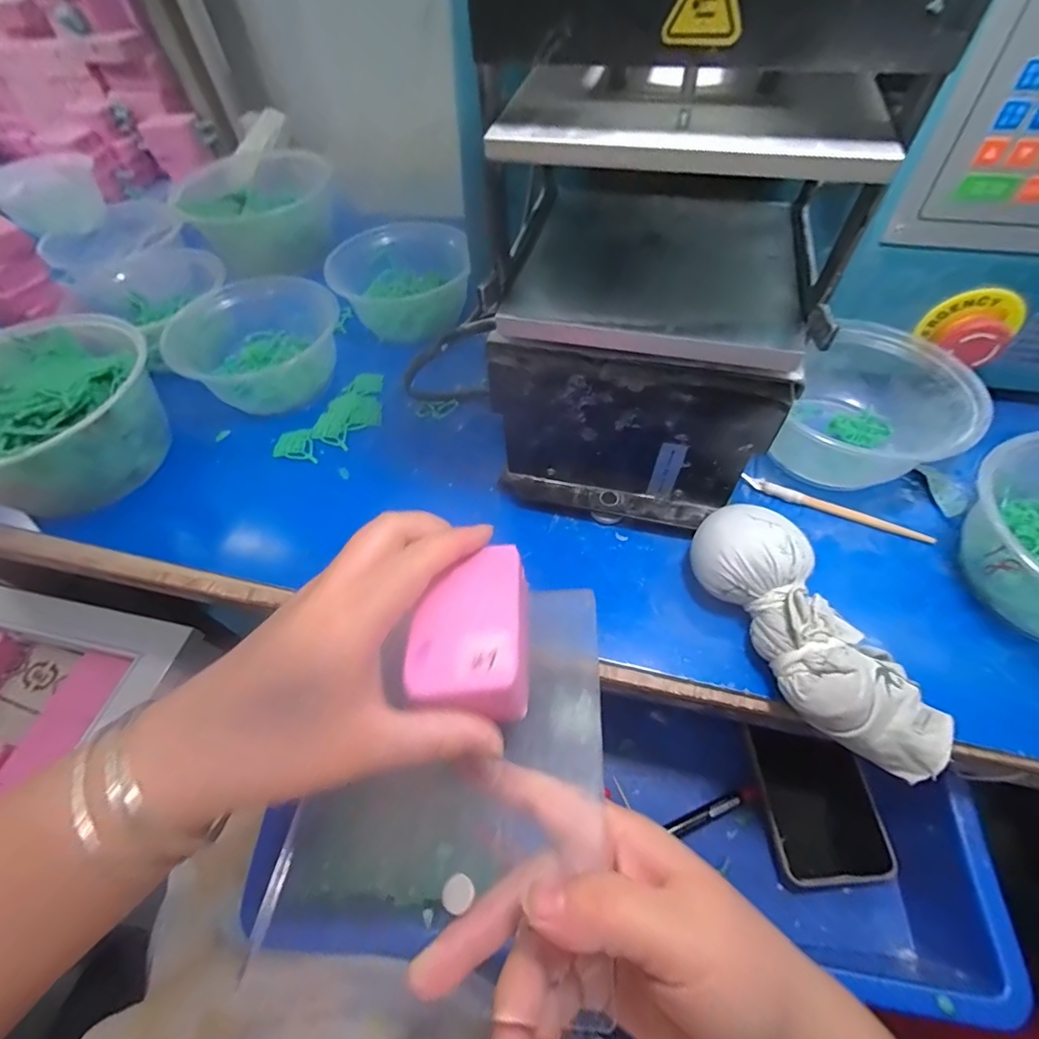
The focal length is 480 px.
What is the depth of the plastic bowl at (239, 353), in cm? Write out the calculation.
Opposite edges: (159, 347), (336, 347)
Real size parallel to the image plane ≈ 15.4 cm
Apparent size = 336 - 159 = 177 px
Distance = focal length × real size / apparent size = 480 × 15.4 / 177 = 41.8 cm
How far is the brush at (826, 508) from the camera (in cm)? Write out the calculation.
Opposite edges: (741, 477), (935, 544)
Real size parallel to the image plane ≈ 13.9 cm
Apparent size = √((935 - 741)² + (544 - 477)²) = 205 px
Distance = focal length × real size / apparent size = 480 × 13.9 / 205 = 32.5 cm
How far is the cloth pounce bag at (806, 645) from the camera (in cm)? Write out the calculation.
Opposite edges: (712, 512), (928, 779)
Real size parallel to the image plane ≈ 18.3 cm
Apparent size = √((928 - 712)² + (779 - 512)²) = 343 px
Distance = focal length × real size / apparent size = 480 × 18.3 / 343 = 25.6 cm
